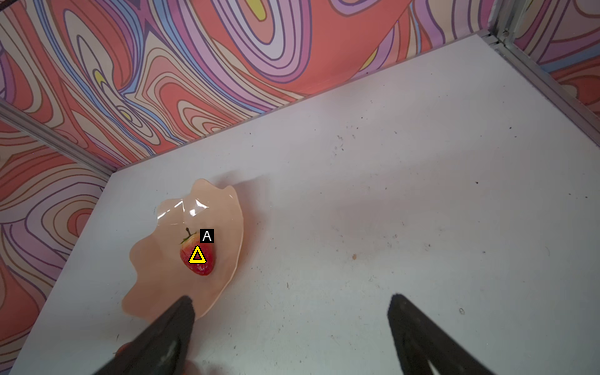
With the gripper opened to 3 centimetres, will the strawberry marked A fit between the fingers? no
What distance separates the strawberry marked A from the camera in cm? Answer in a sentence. The photo places the strawberry marked A at a depth of 37.1 centimetres.
